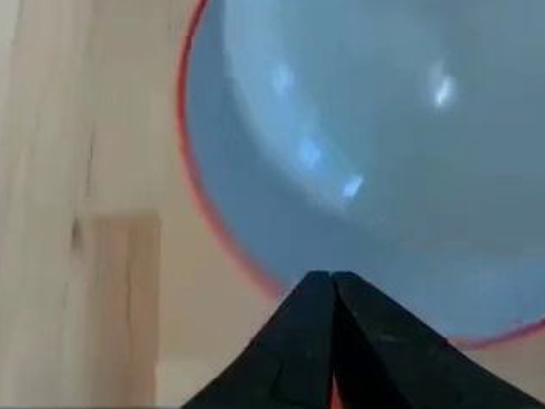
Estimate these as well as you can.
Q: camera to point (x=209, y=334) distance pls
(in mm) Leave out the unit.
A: 258
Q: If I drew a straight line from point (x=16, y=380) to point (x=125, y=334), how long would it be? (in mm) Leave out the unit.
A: 57
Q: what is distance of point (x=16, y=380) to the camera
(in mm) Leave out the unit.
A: 265
